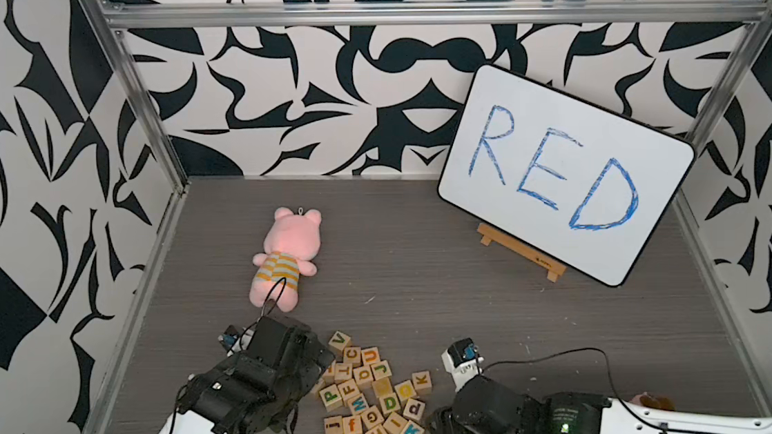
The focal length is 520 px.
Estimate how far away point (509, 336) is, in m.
0.974
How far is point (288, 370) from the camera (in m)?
0.636
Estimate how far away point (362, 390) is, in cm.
88.7
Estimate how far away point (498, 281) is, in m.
1.053
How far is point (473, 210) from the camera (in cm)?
109.5
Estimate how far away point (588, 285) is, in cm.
100.6
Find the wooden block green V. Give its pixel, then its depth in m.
(339, 341), 0.937 m
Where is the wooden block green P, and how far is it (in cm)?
(331, 397), 87.4 cm
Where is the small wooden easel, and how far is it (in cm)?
(555, 268), 101.9 cm
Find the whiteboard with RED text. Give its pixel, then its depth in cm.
(588, 186), 95.8 cm
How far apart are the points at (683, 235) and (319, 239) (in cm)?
78.6
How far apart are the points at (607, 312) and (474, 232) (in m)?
0.300
